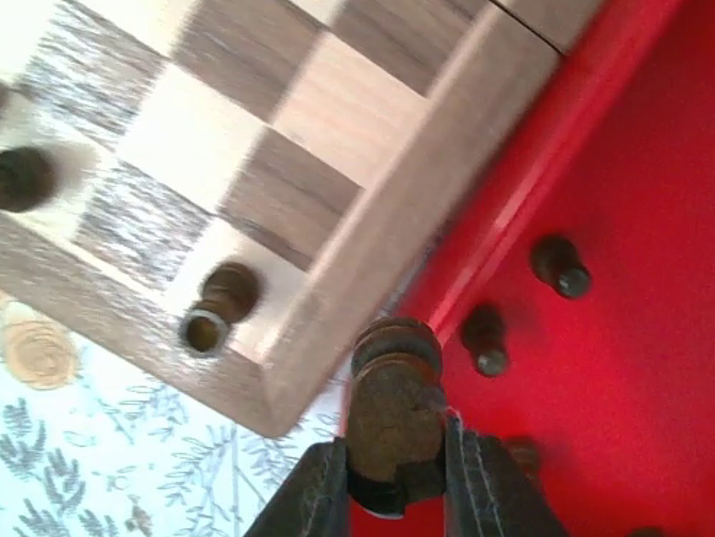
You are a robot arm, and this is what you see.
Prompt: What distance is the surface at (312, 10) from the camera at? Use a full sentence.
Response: The photo places the surface at (312, 10) at a depth of 157 mm.

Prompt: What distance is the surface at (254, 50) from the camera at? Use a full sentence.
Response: The photo places the surface at (254, 50) at a depth of 161 mm.

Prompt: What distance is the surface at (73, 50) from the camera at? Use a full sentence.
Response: The photo places the surface at (73, 50) at a depth of 164 mm.

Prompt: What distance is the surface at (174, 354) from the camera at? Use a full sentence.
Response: The photo places the surface at (174, 354) at a depth of 191 mm.

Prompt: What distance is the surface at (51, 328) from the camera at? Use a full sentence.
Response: The photo places the surface at (51, 328) at a depth of 218 mm.

